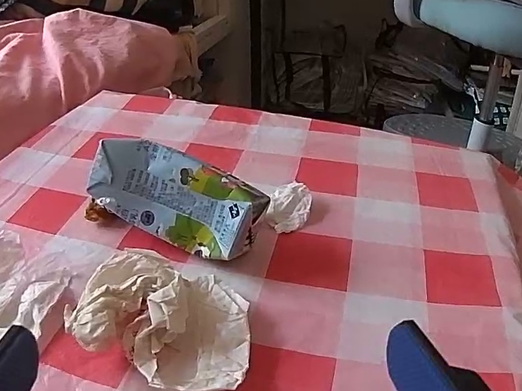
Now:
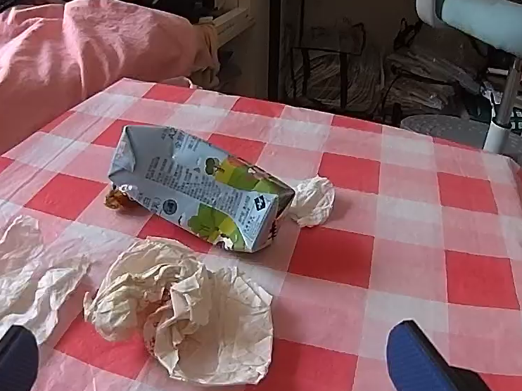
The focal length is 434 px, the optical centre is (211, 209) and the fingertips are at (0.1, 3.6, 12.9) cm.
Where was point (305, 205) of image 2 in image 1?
[282, 211]
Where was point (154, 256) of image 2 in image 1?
[131, 267]
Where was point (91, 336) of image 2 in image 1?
[72, 347]
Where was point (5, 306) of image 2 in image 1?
out of view
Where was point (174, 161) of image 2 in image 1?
[149, 172]
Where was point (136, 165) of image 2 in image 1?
[113, 178]
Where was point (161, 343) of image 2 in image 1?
[140, 352]
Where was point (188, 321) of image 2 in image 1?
[165, 330]
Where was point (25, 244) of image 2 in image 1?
[7, 259]
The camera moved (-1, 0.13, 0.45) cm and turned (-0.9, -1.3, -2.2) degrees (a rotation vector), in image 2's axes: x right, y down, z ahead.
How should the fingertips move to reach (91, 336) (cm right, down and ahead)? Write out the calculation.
Match in image 1: (72, 347)
Lens distortion: too large to triangulate
Depth by eye ≈ 24.4 cm
Right of the camera ≈ -7.2 cm
Down from the camera ≈ 7.5 cm
Offset = (right, down, depth) − fingertips = (-7.2, 7.5, 24.4) − (0.1, 3.6, 12.9) = (-7.3, 3.9, 11.5) cm
Is that point where the fingertips would close? no
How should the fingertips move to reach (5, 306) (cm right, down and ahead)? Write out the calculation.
Match in image 1: out of view, so can't triangulate
Depth by eye ≈ 24.9 cm
Right of the camera ≈ -13.1 cm
Down from the camera ≈ 6.1 cm
Offset = (right, down, depth) − fingertips = (-13.1, 6.1, 24.9) − (0.1, 3.6, 12.9) = (-13.2, 2.5, 12.0) cm
Is that point where the fingertips would close? no
